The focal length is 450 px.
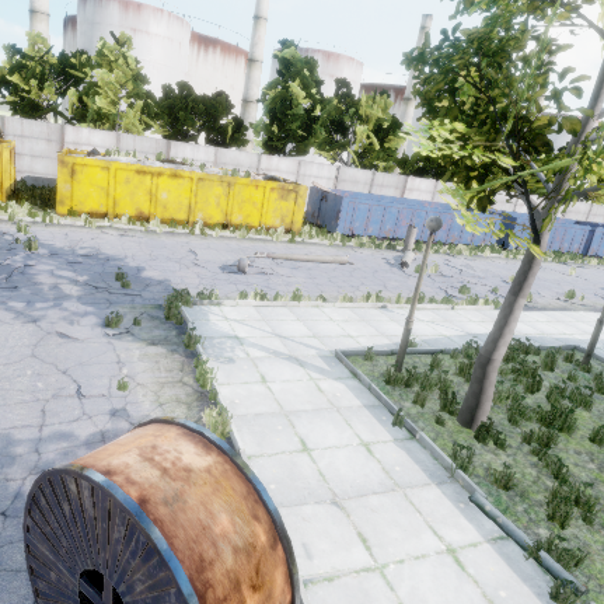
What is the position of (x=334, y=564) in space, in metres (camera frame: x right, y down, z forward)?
(0.33, 2.85, 5.11)

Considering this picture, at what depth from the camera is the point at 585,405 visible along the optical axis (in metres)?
9.94

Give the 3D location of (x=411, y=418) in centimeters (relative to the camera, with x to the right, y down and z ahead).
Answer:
(194, 208, 836)

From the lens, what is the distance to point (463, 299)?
1695 centimetres

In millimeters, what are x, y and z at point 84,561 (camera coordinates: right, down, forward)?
(-1535, 1809, 3174)

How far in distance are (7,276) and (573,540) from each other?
1278 cm

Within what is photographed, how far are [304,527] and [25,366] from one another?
5.53 metres

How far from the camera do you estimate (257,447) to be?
6.78 meters

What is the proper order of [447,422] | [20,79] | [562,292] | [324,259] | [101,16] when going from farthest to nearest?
[101,16], [20,79], [562,292], [324,259], [447,422]

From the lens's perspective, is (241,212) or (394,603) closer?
(394,603)

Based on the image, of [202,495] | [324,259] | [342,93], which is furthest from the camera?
[342,93]

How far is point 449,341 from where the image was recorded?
12478 millimetres

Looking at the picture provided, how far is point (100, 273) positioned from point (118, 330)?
12.9ft

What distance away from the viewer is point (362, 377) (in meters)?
9.27

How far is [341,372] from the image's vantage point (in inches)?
378

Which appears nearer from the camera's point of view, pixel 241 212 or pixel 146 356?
pixel 146 356

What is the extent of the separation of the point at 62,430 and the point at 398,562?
4.74 m

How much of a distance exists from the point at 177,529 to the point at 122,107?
186ft

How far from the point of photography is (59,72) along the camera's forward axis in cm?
2708

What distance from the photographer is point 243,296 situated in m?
12.5

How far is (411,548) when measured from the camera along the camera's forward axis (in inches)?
220

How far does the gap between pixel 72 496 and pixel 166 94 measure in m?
30.8

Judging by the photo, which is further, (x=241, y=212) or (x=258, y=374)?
(x=241, y=212)
